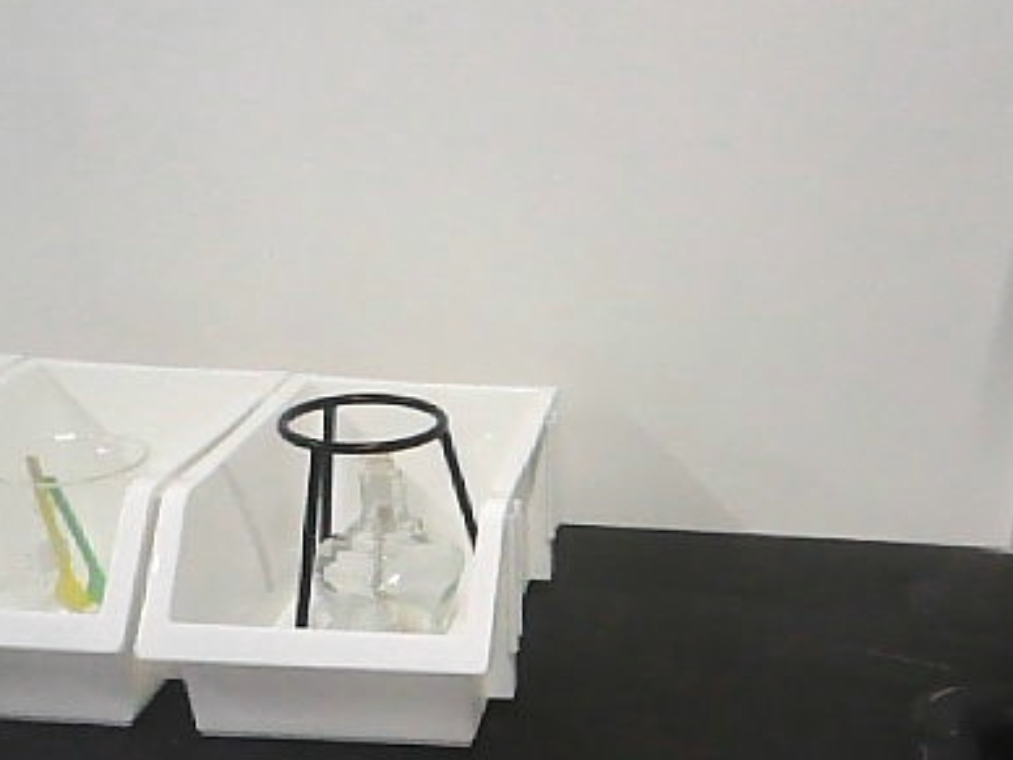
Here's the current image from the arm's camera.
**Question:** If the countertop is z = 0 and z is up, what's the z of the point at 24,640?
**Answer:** Around 0.056m

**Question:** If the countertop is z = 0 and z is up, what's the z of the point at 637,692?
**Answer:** Around 0.000m

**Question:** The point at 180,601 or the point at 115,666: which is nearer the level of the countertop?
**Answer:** The point at 115,666

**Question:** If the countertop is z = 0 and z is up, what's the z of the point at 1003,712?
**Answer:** Around 0.000m

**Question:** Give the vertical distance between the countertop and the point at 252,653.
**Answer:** Around 0.058m

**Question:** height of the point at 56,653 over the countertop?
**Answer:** Around 0.050m

